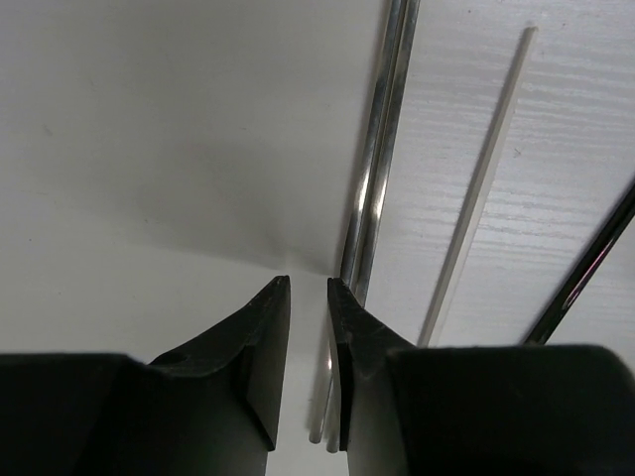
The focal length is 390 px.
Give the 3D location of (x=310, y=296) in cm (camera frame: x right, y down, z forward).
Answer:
(-0.4, 2.2, 16.5)

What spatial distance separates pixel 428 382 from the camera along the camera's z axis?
3.2 centimetres

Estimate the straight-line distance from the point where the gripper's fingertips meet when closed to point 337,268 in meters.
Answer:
0.016

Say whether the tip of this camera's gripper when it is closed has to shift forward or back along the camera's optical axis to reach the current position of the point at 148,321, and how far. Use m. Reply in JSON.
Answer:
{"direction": "forward", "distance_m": 0.033}

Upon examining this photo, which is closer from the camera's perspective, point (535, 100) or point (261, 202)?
point (535, 100)

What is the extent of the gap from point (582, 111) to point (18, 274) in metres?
0.231

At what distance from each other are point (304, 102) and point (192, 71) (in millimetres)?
36

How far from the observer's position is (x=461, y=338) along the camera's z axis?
17.0 centimetres

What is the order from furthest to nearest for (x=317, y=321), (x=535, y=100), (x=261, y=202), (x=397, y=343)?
(x=317, y=321)
(x=261, y=202)
(x=535, y=100)
(x=397, y=343)

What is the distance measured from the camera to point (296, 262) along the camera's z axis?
0.515ft

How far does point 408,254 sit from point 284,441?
143 millimetres

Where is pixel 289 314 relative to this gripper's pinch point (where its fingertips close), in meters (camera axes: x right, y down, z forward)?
(-0.008, 0.014, 0.018)

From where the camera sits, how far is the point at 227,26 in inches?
4.51

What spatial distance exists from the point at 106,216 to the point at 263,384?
104 millimetres

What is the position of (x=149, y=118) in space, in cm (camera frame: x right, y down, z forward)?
(-5.8, -4.3, 13.1)

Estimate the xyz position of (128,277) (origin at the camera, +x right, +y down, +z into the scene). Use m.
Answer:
(-0.084, 0.015, 0.169)

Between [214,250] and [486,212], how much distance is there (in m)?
0.105

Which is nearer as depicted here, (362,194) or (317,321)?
(362,194)

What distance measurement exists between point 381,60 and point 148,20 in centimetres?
7.1

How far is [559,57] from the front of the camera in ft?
0.364

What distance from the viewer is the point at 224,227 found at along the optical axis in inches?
5.96

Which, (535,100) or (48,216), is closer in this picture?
(535,100)

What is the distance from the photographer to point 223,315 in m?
0.176

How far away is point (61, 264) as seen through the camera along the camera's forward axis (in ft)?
0.553

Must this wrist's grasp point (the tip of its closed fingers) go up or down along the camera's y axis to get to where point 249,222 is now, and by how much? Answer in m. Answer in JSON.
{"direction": "up", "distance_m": 0.024}

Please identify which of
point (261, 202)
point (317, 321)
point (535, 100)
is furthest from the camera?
point (317, 321)

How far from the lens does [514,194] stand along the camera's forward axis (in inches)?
5.27
